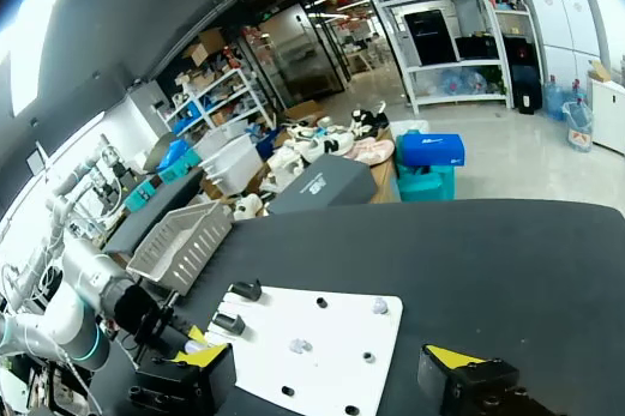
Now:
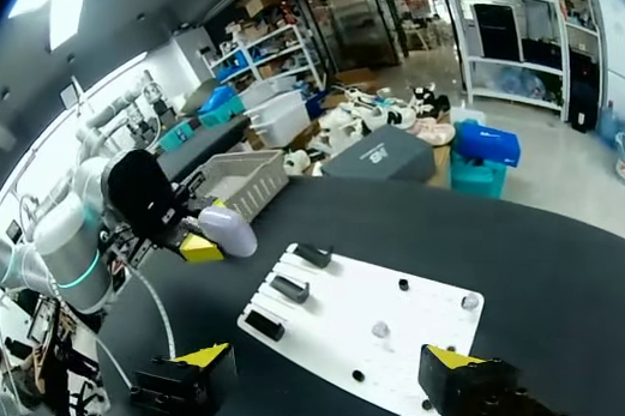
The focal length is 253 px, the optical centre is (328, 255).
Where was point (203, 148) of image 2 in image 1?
[163, 205]
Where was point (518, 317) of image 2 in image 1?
[442, 311]
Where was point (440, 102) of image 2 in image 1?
[378, 120]
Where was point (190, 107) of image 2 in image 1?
[150, 164]
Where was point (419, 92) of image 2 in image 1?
[357, 115]
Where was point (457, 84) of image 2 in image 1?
[404, 97]
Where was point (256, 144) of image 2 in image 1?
[214, 194]
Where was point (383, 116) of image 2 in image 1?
[319, 147]
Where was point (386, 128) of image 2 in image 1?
[324, 158]
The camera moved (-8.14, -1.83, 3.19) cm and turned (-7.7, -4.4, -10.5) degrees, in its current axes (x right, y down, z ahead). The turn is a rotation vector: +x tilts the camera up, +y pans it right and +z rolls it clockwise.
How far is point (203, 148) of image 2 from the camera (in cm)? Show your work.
Same point in image 1: (163, 205)
Lens distortion: too large to triangulate
Depth by eye ≈ 123.8 cm
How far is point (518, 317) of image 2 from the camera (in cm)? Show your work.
Same point in image 1: (442, 311)
Lens distortion: too large to triangulate
Depth by eye ≈ 22.5 cm
